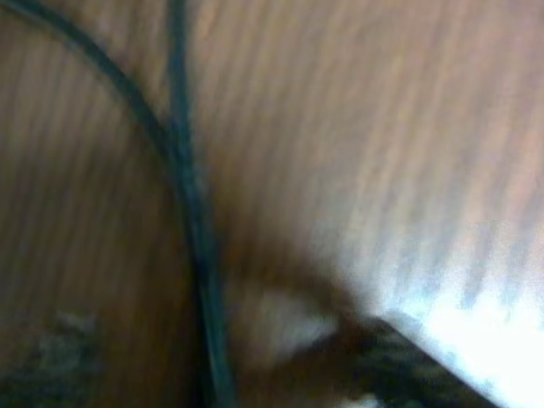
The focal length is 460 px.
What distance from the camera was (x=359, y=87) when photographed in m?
0.099

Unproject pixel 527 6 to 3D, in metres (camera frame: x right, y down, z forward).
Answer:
(0.054, -0.042, 0.103)

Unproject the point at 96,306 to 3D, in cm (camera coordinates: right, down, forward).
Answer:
(-3.8, 2.2, 9.4)

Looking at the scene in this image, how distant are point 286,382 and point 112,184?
5.7 cm

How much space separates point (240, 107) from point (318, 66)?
0.74 inches

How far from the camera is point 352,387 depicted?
0.329 ft

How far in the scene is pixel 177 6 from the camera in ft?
0.311

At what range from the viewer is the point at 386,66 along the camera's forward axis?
10.0cm

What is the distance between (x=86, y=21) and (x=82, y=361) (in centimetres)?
7.1

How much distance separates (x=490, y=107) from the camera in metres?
0.102

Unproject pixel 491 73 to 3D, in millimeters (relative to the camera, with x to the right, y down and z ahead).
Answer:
(46, -28, 102)

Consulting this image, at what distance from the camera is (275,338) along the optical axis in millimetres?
99

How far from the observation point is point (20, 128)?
0.091 metres

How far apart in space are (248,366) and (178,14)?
77mm

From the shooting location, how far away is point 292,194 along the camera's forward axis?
0.098 meters

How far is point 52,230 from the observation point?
0.303 feet

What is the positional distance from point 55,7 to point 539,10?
10.3 cm
